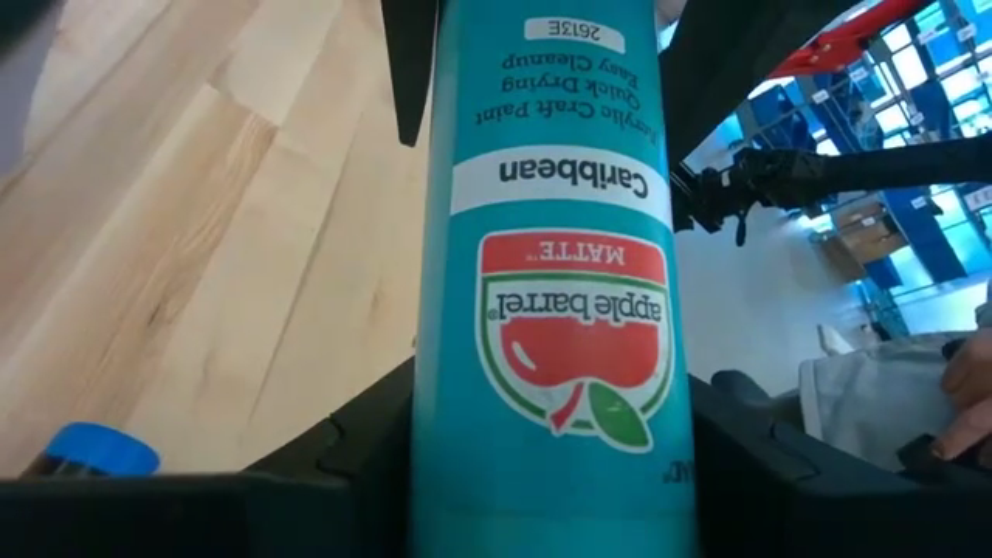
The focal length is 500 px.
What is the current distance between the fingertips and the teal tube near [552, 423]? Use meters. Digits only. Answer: 0.042
